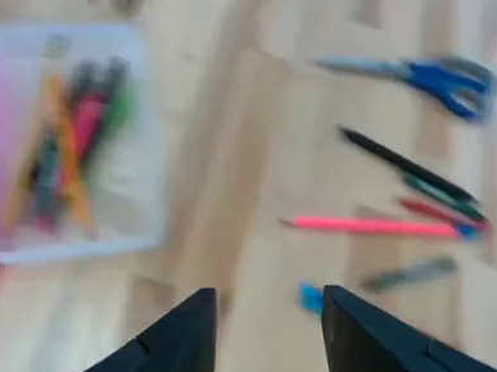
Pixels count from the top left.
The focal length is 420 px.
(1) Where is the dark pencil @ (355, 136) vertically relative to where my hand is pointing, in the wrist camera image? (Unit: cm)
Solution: You need 0.8 cm up.
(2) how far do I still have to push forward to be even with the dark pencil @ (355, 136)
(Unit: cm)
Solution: Around 31.3 cm forward.
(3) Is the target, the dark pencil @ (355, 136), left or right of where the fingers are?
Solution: Right, no doubt.
